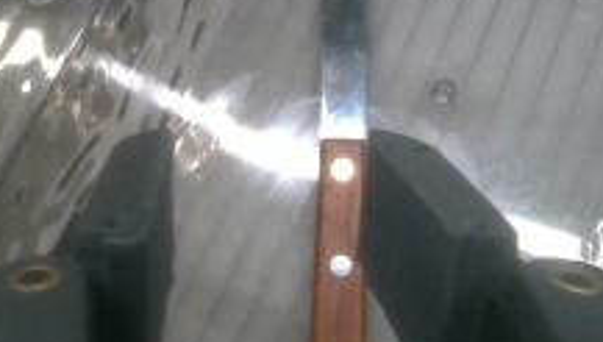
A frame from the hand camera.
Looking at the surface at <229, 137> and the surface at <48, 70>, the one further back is the surface at <229, 137>.
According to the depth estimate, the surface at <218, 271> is 7 in from the camera.
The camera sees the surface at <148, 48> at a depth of 6 in.
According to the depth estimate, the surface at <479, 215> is 3 in from the camera.
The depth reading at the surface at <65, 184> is 5 in.
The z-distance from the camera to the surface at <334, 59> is 8 in.
